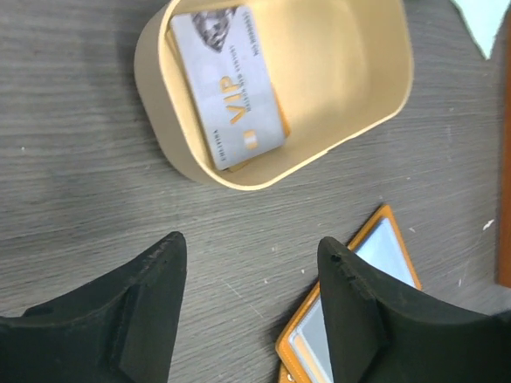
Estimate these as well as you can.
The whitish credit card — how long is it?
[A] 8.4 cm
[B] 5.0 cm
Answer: A
